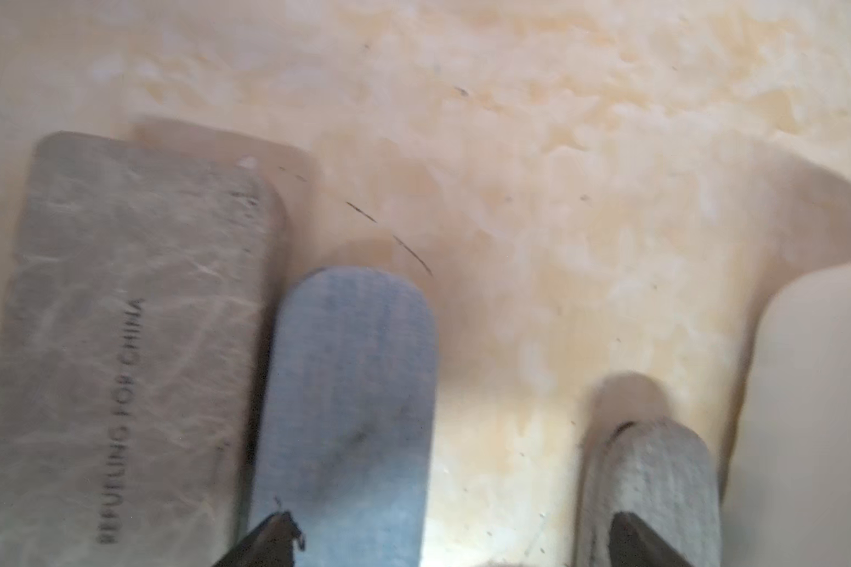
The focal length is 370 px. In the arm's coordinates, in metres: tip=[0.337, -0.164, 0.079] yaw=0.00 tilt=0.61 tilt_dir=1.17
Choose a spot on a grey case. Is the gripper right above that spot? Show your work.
Grey case: pixel (123, 402)
Going straight down, the gripper lands at: (418, 485)
Error right in the picture ~ -0.088 m
Error up in the picture ~ 0.031 m
Picture right, in the arm's axes = (cos(yaw), sin(yaw)) = (cos(0.00), sin(0.00)) = (1.000, 0.000)
Picture up, in the arm's axes = (-sin(yaw), cos(yaw)) = (0.000, 1.000)
Move = error right * picture right + error up * picture up = -0.088 * (1.000, 0.000) + 0.031 * (0.000, 1.000) = (-0.088, 0.031) m
New position = tip + move = (0.337, -0.164) + (-0.088, 0.031) = (0.249, -0.133) m
Length of the move = sqrt((-0.088)**2 + 0.031**2) = 0.093 m
Lined up (within 0.02 m)? 0.093 >= 0.02, so no
